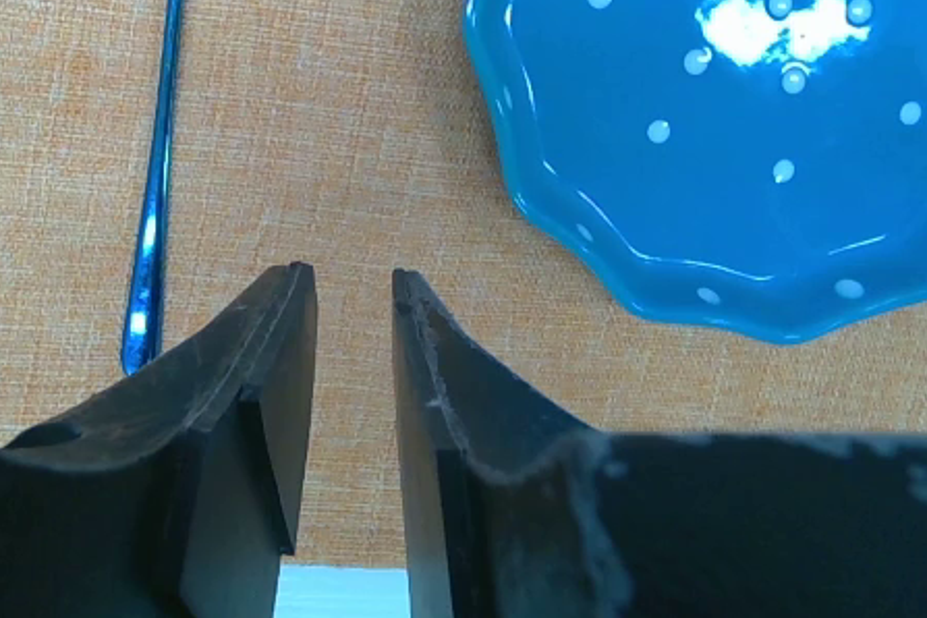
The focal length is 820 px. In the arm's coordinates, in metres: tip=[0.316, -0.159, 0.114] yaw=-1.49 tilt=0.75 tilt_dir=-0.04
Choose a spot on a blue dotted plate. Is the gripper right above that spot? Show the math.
Blue dotted plate: at (743, 21)
Spot straight below the gripper: (325, 197)
Error right in the image ~ 0.127 m
Error up in the image ~ 0.053 m
Image right, in the arm's axes = (cos(yaw), sin(yaw)) = (cos(-1.49), sin(-1.49)) = (0.081, -0.997)
Image up, in the arm's axes = (-sin(yaw), cos(yaw)) = (0.997, 0.081)
Move = error right * image right + error up * image up = 0.127 * (0.081, -0.997) + 0.053 * (0.997, 0.081) = (0.063, -0.122) m
Target = tip + move = (0.316, -0.159) + (0.063, -0.122) = (0.379, -0.281) m
Distance to move = sqrt(0.063**2 + (-0.122)**2) = 0.137 m
Lined up (within 0.02 m)? 0.137 >= 0.02, so no
